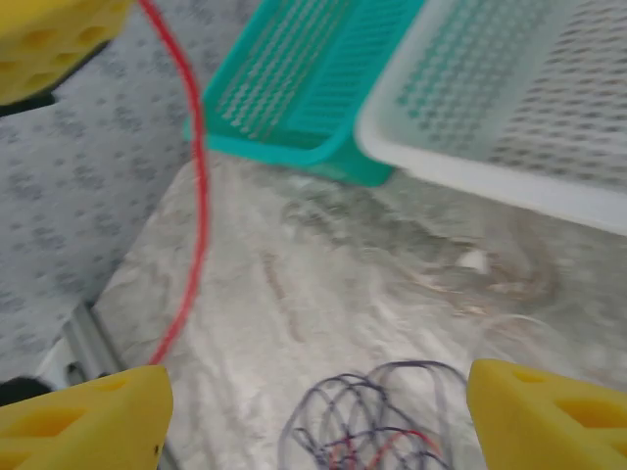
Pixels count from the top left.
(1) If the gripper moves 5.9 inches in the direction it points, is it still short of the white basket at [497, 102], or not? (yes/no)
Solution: Yes
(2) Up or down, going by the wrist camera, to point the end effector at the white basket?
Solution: Up
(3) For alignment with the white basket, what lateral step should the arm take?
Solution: Right 5.8 inches
